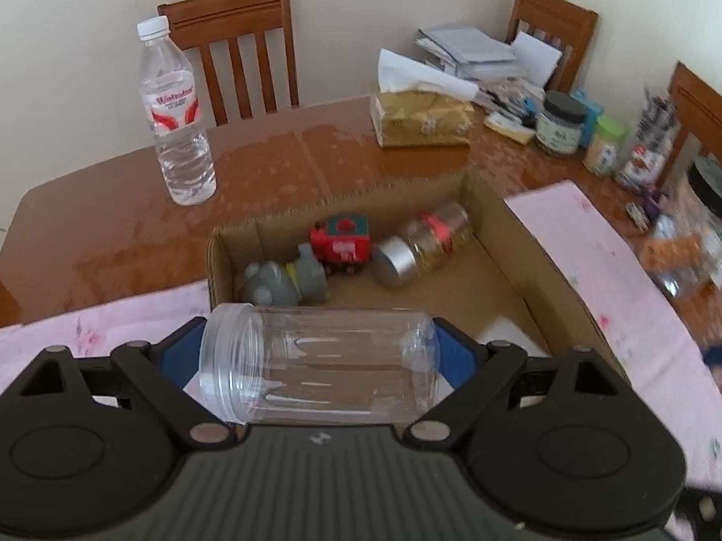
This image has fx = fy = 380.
Prompt: Which image direction, left or right, takes a centred tool away from the box near (499, 276)? Return JSON.
Response: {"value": "left"}

Prompt: Imagine wiping the image blank with a sideways stroke beginning at the right border. Does the box near (499, 276) vanish ahead of the centre point? Return JSON.
Response: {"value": "yes"}

